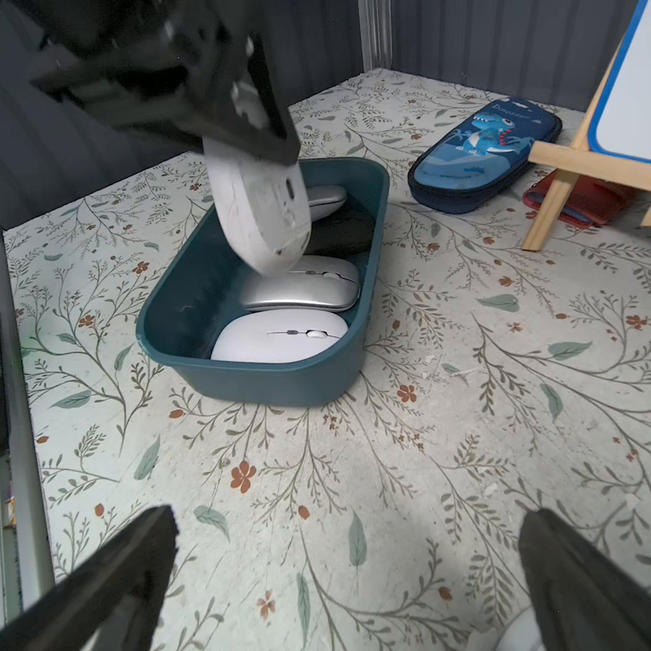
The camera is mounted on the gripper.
What is the remaining forward travel for the fingers to reach the dark teal storage box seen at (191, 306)?
A. 14.8 cm
B. 21.2 cm
B. 21.2 cm
left or right for the white mouse seen at (278, 335)
A. left
B. right
A. left
gripper to the dinosaur case seen at (473, 164): go left or go right?
A. left
B. right
B. right
fingertips to the dinosaur case seen at (473, 164), forward component along the gripper's pointing direction only?
A. 72.4 cm
B. 35.2 cm
C. 148.9 cm
B. 35.2 cm
How far sideways must you move the gripper to be aligned with the dark teal storage box?
A. left: 13.4 cm
B. right: 13.4 cm
A. left: 13.4 cm
gap between jaw tips and the pale grey-white plastic mouse seen at (321, 281)?
A. 6.0 cm
B. 22.9 cm
C. 44.9 cm
D. 11.7 cm
B. 22.9 cm
In the wrist camera image, does the gripper need to move up or down to point straight at the dinosaur case seen at (473, 164)?
A. up
B. down
A. up
How much does the wrist need to advance for the fingertips to be even with the white mouse seen at (278, 335)?
A. 90.4 cm
B. 30.4 cm
C. 17.7 cm
D. 52.5 cm
C. 17.7 cm
